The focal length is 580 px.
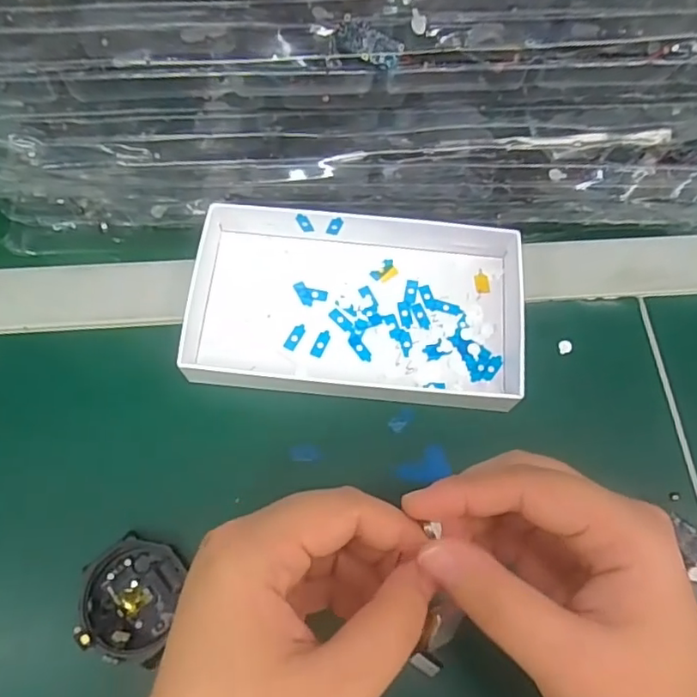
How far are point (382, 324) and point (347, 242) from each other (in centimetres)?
5.5

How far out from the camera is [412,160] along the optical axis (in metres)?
0.314

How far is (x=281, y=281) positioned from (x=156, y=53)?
0.128m

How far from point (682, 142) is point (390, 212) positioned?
0.552 feet

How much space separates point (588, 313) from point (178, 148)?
24.5cm

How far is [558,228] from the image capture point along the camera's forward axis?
1.186 ft

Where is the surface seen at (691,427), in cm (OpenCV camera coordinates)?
(41.9, 9.6, 70.5)

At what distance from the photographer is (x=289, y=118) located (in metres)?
0.298

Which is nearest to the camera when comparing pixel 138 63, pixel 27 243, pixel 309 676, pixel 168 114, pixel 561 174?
pixel 309 676

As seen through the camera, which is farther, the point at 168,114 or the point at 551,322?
the point at 551,322

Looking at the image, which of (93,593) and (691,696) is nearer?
(691,696)

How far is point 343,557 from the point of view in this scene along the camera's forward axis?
21.5 cm

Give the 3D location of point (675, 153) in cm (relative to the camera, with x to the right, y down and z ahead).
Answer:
(18.6, -11.1, 32.9)

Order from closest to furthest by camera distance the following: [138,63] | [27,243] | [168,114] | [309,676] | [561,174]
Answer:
[309,676] < [138,63] < [168,114] < [561,174] < [27,243]

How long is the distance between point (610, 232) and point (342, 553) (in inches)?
11.29

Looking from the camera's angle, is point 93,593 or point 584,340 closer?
point 93,593

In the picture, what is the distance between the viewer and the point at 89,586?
262 mm

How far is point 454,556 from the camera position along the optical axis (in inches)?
7.11

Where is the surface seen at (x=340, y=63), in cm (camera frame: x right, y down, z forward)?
(-0.4, -12.3, 24.9)

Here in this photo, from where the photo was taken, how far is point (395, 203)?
0.344 metres

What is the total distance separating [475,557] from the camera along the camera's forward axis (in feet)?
0.591

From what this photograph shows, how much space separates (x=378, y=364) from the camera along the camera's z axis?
0.317m

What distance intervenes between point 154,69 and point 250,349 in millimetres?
144
